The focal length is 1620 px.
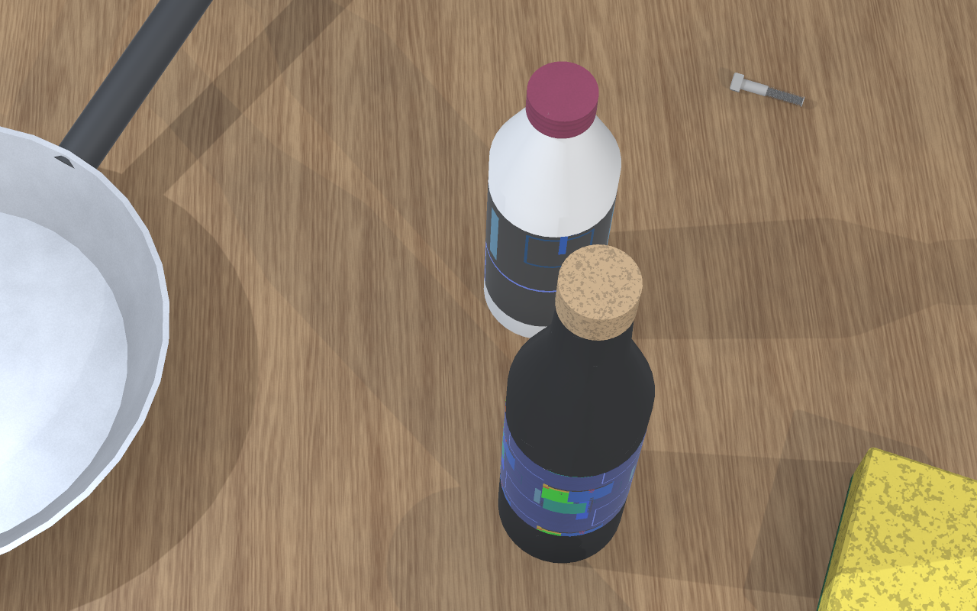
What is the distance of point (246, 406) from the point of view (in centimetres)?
79.9

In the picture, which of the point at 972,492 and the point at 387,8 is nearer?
the point at 972,492

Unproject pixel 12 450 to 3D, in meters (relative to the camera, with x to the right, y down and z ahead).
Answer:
(-0.229, 0.070, 0.782)

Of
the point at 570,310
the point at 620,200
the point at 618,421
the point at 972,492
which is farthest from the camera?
the point at 620,200

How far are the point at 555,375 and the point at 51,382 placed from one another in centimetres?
30.0

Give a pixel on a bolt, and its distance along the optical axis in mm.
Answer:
(762, 89), 882 mm

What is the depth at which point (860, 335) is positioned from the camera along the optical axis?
824 millimetres

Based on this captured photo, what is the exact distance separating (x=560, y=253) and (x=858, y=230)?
0.198 metres

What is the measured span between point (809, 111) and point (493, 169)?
246 millimetres

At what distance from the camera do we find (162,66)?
83.1cm

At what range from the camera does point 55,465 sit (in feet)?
2.556

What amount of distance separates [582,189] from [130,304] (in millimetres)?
247

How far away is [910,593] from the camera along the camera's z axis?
28.52 inches

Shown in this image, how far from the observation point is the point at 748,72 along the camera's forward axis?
89.5 centimetres

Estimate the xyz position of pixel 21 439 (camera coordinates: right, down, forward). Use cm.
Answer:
(-22.6, 6.5, 78.5)

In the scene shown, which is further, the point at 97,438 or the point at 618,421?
the point at 97,438

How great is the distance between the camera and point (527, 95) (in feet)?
2.205

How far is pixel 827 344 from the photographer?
82.2cm
